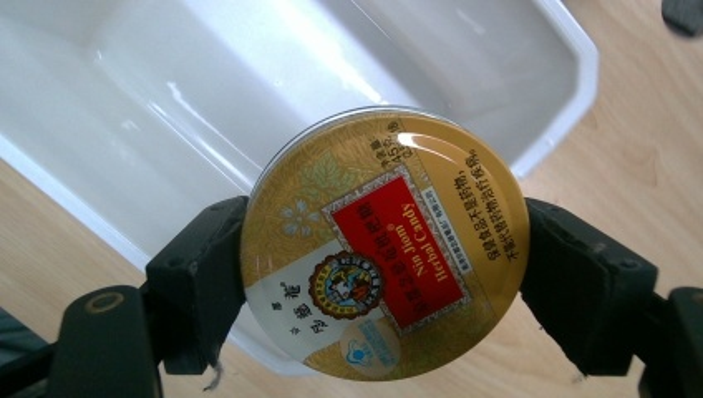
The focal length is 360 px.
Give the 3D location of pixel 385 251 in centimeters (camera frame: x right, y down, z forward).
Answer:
(0.7, 1.1, 7.3)

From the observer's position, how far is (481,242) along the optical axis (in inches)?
2.92

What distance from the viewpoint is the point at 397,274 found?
75 mm

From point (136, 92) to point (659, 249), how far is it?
0.405 metres

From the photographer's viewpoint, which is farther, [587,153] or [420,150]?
[587,153]

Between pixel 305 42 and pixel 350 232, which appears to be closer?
pixel 350 232

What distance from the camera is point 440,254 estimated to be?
74 millimetres

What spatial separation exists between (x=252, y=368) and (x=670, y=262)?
0.338m

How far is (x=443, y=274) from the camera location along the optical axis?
0.075 m

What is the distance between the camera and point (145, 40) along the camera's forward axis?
0.242 meters

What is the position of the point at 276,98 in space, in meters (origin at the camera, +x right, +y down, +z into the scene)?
(-0.052, -0.069, 0.250)

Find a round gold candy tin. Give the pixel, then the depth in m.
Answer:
(383, 244), 0.073 m

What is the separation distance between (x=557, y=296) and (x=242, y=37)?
243mm

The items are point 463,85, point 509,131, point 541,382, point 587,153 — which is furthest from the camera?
point 541,382

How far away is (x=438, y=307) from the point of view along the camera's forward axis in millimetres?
78

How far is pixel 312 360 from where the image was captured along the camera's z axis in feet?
0.261

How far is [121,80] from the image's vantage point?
245 mm

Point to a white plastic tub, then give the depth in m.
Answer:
(164, 100), 0.248 m

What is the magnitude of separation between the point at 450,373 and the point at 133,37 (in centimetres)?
34.1
